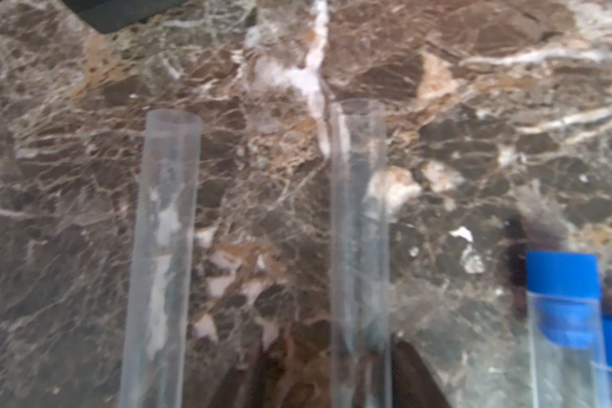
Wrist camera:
Operator: Where's the test tube @ (160,269) relative to you, gripper frame, all three ways?
Robot: It needs 4.5 centimetres to the left, 1.3 centimetres up and 1.6 centimetres forward.
